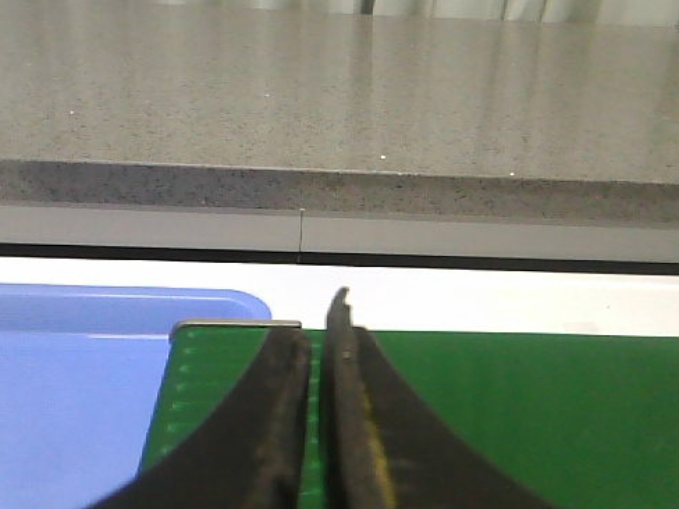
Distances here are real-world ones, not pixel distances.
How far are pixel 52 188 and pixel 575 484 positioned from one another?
0.457 meters

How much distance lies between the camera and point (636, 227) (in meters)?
0.603

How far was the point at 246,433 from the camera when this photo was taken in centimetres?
7.8

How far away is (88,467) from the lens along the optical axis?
1.354 ft

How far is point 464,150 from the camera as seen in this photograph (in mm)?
623

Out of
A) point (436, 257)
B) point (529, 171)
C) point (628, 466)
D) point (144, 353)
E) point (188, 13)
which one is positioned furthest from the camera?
point (188, 13)

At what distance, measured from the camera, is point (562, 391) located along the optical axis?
395 mm

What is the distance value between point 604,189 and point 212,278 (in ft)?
1.122

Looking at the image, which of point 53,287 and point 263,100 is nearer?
point 53,287

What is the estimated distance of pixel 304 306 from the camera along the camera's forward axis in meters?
0.566

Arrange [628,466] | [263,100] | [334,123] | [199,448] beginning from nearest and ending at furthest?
[199,448]
[628,466]
[334,123]
[263,100]

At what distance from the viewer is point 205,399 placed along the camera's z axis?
0.374 metres

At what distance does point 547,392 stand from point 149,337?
0.287m

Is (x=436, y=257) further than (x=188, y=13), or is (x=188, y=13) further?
(x=188, y=13)

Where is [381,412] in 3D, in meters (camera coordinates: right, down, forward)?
(0.005, 0.019, 0.083)

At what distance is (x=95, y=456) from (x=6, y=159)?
274 millimetres

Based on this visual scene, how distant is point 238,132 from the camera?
63.4 centimetres

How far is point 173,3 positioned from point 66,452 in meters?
0.854

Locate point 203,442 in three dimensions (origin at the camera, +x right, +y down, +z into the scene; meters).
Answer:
(-0.015, 0.021, 0.076)

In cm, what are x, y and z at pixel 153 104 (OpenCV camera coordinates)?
(-19.1, -15.4, 69.1)

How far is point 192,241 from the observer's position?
23.95 inches

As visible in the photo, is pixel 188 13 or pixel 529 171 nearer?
pixel 529 171

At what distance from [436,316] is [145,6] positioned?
2.619 ft
